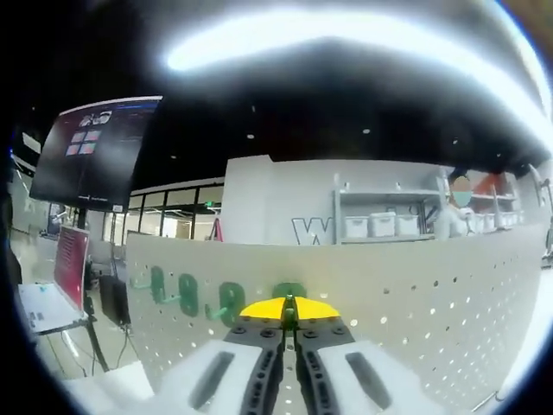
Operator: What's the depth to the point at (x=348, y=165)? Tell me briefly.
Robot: Along the camera's viewing axis, the point at (x=348, y=165) is 2.75m out.
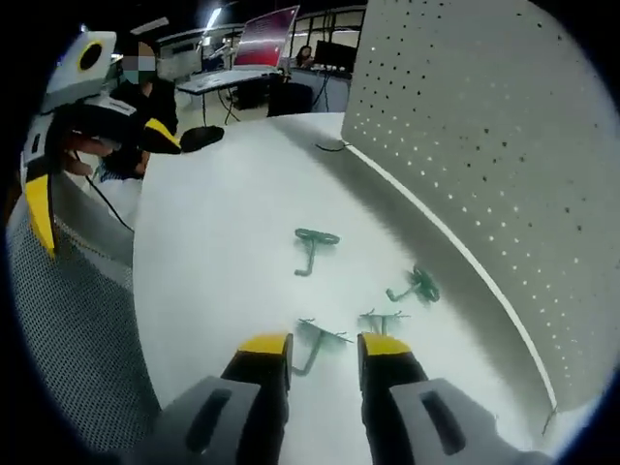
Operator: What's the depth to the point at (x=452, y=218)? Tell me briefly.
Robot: Along the camera's viewing axis, the point at (x=452, y=218) is 0.24m out.
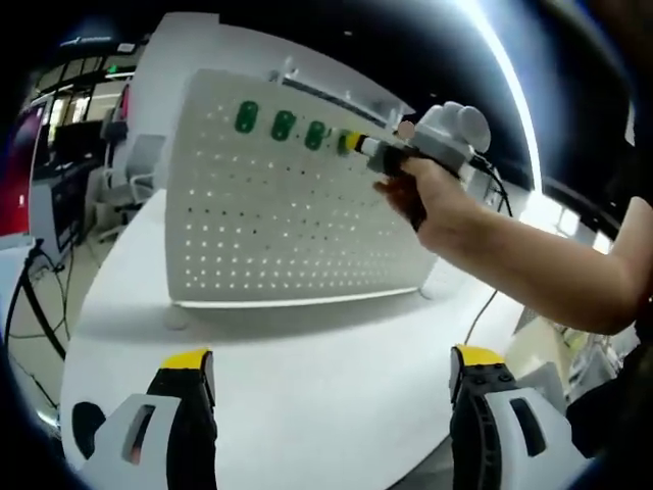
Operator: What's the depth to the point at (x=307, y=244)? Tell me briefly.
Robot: Along the camera's viewing axis, the point at (x=307, y=244) is 0.38m out.
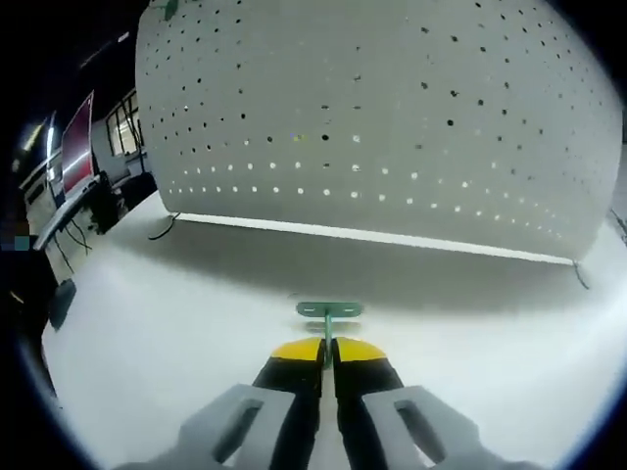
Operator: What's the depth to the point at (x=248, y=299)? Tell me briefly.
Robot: Along the camera's viewing axis, the point at (x=248, y=299) is 0.16m out.
